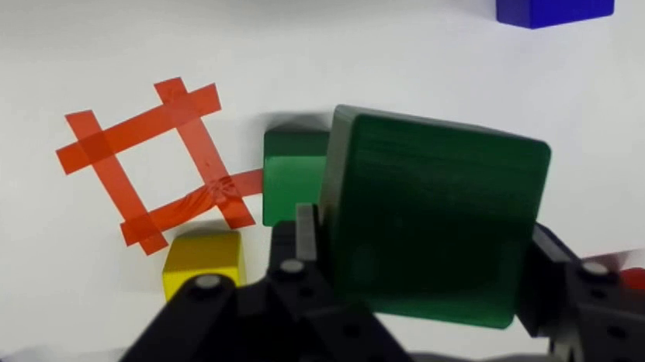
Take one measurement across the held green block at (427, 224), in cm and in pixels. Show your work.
Physical span ≈ 5.2 cm
Edge pixels: (413, 317), (443, 122)
Span in pixels = √((443 - 413)² + (317 - 122)²) = 197 px
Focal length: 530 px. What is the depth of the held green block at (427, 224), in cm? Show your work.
Depth = focal length · physical span / span in pixels = 530 · 5.2 / 197 = 14.0 cm
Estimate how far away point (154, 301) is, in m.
0.404
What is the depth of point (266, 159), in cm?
31.9
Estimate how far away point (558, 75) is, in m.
0.365
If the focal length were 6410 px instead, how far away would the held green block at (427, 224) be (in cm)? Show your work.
Depth = focal length · physical span / span in pixels = 6410 · 5.2 / 197 = 169.2 cm
